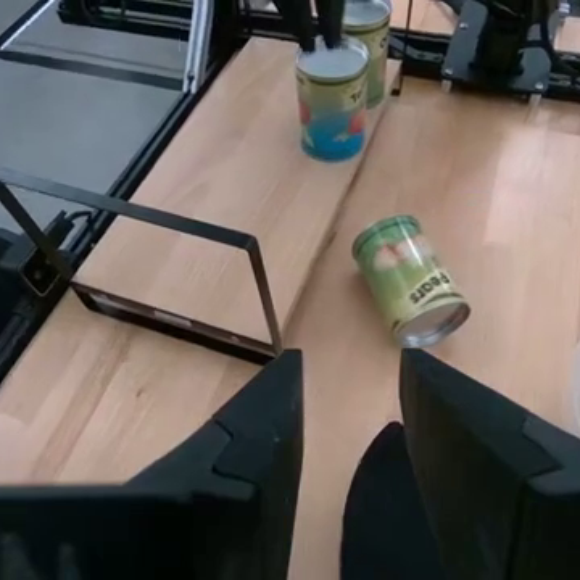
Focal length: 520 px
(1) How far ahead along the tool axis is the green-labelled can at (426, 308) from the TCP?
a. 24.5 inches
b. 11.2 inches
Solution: b.
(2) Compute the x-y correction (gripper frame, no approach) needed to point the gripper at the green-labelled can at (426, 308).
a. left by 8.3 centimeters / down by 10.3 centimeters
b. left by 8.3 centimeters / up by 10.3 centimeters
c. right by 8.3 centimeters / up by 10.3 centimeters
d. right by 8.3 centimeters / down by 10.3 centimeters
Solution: d.
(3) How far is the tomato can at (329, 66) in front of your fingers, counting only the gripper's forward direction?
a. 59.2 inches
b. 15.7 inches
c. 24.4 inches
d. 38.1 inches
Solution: b.
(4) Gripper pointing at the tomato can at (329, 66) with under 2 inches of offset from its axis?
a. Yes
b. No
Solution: b.
